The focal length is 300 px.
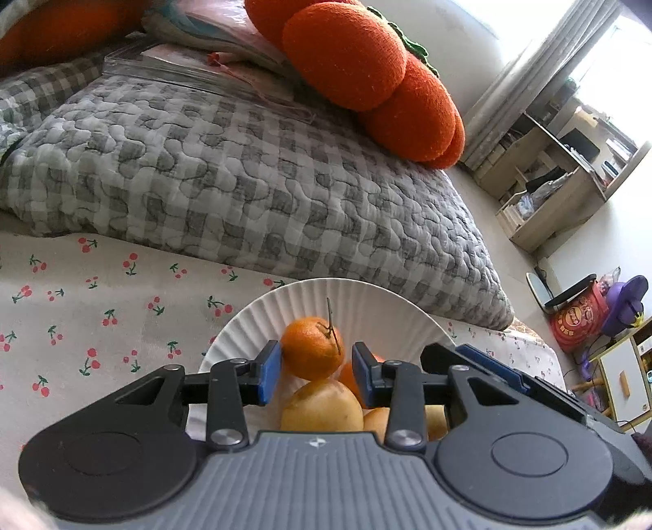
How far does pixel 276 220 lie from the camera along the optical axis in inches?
8.79

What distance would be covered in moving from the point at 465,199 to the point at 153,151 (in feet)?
6.131

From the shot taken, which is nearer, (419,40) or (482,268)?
(482,268)

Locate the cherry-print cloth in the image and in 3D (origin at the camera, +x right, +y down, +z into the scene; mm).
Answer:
(102,310), at (-143, 21, 166)

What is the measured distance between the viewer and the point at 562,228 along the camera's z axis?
154.2cm

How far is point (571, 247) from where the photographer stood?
1.433m

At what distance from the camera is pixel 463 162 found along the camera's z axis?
6.521 ft

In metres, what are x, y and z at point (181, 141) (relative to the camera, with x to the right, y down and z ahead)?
(-0.101, -0.103, 0.195)

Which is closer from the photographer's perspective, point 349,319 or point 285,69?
point 349,319

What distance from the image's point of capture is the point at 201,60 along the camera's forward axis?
0.879 ft

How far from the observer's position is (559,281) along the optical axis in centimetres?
145.0

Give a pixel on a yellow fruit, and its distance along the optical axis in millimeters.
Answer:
(322,406), 153 millimeters

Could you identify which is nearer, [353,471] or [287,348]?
[353,471]

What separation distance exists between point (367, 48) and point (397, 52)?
1.54 inches

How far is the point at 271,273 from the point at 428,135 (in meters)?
0.226

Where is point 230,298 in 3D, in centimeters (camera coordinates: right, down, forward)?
(-6.2, 1.4, 21.2)

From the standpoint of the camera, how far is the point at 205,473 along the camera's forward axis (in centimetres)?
4.8

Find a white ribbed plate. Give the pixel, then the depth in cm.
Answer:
(367, 302), 22.2 cm

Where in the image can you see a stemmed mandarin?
(312, 347)

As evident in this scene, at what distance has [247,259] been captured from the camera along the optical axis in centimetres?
23.0

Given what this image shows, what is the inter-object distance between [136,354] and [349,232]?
0.604 feet
